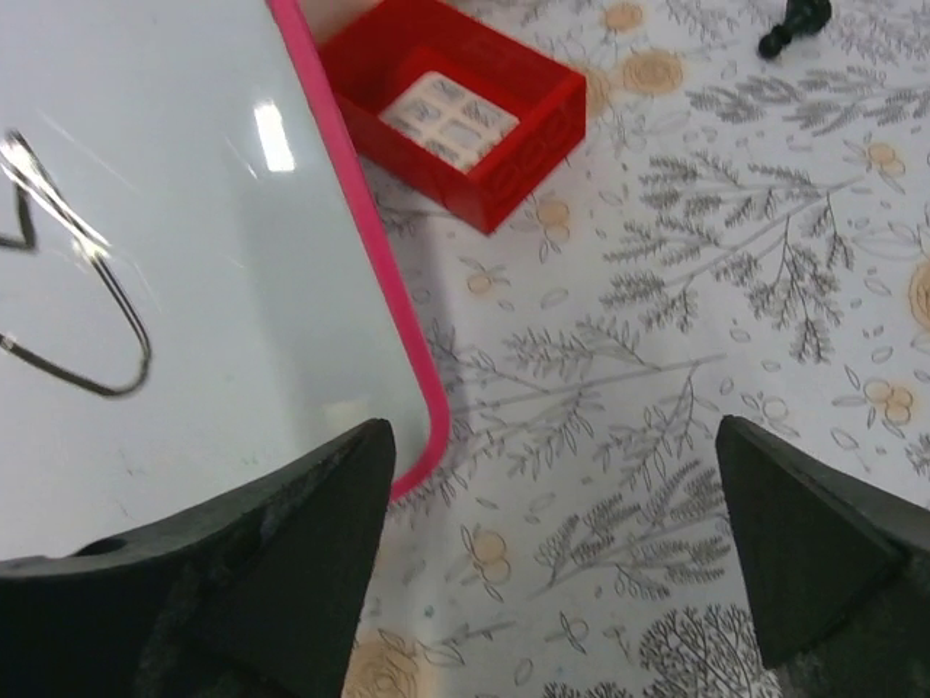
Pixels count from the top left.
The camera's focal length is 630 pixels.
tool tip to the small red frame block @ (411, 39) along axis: 0.202m
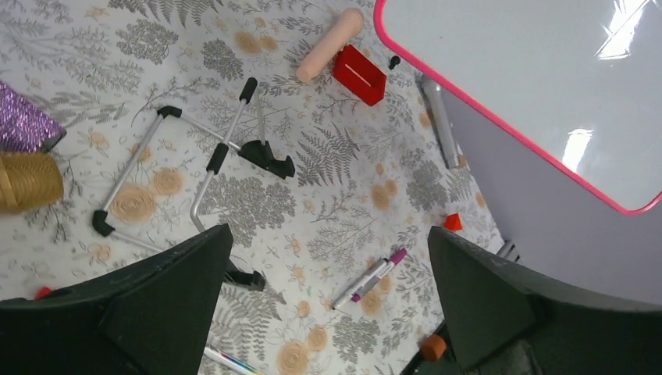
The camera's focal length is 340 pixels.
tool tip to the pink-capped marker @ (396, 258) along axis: 0.181m
